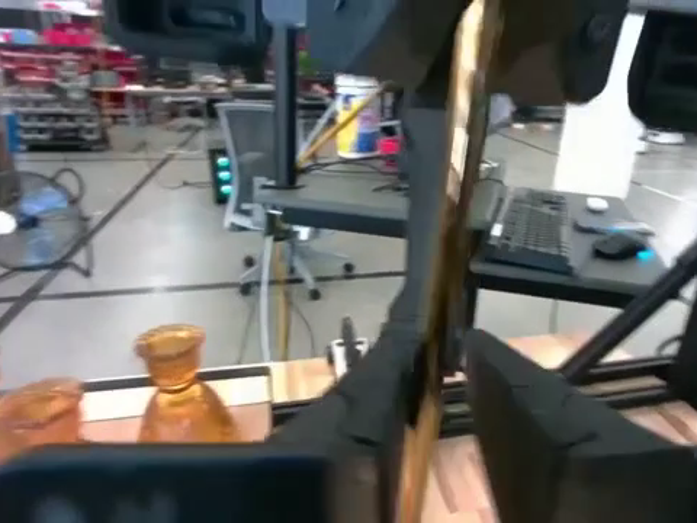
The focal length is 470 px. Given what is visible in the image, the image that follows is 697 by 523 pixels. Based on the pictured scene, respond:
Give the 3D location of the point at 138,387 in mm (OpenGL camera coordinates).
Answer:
(-150, -91, -355)

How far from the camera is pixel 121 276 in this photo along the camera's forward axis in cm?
275.3

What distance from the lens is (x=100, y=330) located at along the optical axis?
2.293 metres

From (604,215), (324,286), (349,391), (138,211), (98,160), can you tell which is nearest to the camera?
(349,391)

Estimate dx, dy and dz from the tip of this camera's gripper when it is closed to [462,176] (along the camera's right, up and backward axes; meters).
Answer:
(-0.001, 0.035, 0.024)

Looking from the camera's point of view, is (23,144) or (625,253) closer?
(625,253)

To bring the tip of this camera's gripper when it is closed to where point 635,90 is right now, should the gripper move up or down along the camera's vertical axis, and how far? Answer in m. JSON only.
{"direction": "up", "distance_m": 0.069}

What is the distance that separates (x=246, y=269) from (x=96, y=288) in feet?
2.532

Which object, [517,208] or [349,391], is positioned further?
[517,208]

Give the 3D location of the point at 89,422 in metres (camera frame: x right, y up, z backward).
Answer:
(-0.186, -0.116, -0.358)

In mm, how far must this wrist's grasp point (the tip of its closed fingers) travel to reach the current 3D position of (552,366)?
606

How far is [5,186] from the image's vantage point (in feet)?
9.548

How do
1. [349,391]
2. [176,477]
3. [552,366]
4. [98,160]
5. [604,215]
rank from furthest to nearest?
1. [98,160]
2. [604,215]
3. [552,366]
4. [349,391]
5. [176,477]

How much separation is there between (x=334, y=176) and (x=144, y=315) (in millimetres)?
1709

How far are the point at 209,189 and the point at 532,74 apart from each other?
4.411 meters

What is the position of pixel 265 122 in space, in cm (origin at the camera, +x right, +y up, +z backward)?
(-41.8, 70.8, -245.8)

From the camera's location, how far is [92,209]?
3.735 metres

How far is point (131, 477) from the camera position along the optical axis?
3.8 centimetres

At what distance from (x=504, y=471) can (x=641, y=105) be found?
0.364 ft

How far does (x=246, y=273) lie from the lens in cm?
274.2

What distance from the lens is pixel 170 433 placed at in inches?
12.19

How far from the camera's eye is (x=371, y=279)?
2.683m

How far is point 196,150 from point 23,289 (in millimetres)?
2904

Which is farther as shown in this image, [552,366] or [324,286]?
[324,286]

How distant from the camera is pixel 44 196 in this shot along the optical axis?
9.464 feet

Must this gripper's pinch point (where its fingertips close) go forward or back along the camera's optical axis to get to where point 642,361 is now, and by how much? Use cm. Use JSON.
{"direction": "forward", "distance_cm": 48.6}

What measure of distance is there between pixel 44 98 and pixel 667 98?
5.576 meters
